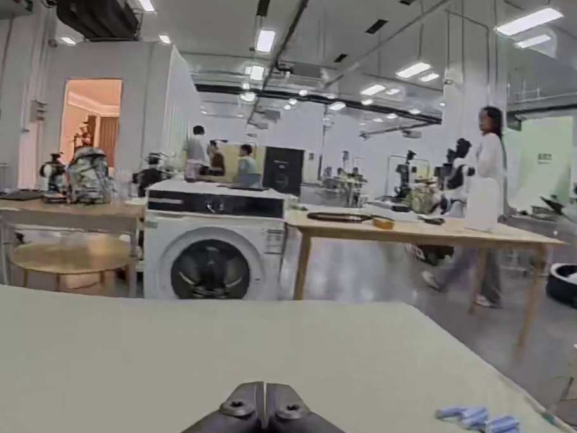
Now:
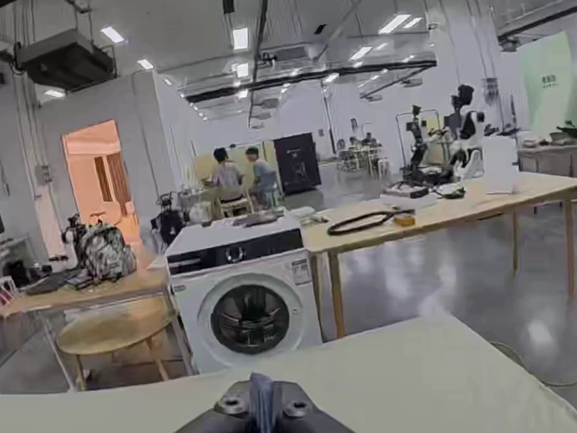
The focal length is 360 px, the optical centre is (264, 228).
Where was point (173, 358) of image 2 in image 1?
hidden
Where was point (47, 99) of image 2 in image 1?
[61, 42]
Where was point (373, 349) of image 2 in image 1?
[333, 315]
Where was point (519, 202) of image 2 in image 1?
[494, 240]
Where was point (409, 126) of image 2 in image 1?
[399, 168]
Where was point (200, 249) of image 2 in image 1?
[183, 192]
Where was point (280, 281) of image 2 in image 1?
[251, 245]
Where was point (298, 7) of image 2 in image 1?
[327, 30]
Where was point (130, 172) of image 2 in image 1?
[120, 137]
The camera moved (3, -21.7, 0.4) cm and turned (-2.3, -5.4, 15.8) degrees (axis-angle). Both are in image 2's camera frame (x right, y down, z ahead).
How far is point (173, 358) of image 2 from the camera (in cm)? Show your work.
In image 1: hidden, so can't triangulate
Estimated depth ~ 216.1 cm
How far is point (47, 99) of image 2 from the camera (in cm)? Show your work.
In image 1: (61, 42)
Lens distortion: too large to triangulate
Estimated depth ~ 573.7 cm
